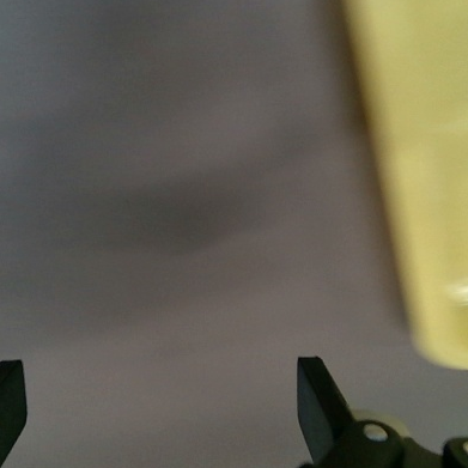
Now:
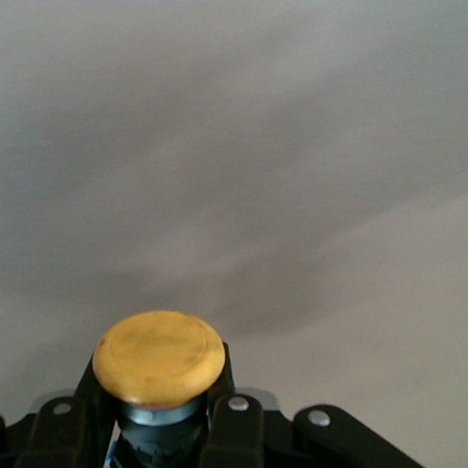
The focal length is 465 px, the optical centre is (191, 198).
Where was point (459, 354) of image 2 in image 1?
[175, 345]
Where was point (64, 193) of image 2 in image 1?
out of view
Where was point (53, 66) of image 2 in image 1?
out of view
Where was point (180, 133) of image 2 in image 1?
out of view
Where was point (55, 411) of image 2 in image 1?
on the gripper
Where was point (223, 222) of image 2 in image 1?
out of view
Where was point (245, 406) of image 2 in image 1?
on the gripper
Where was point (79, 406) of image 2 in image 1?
on the gripper
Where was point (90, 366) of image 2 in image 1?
on the gripper
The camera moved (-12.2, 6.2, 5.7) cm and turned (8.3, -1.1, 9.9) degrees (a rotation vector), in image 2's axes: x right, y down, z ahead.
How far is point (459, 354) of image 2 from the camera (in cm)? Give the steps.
Same point in image 1: (175, 345)
Lens distortion: small
Without the rotation = (175, 345) rotated by (-8.3, 1.1, -9.9) degrees = (216, 423)
Disparity in x = 216 - 459 = -243 px
Pixels from centre = 216 - 191 = 25 px
Depth = (focal length × move right - pixels from centre × move ahead) / disparity = (465 × (-12.2) - 25 × 5.7) / (-243) = (-5673 - 142.5) / (-243) = -5815.5 / (-243) = 23.9 cm
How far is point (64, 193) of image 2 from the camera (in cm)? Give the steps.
Same point in image 1: out of view, so can't triangulate
Depth ≈ 19.2 cm
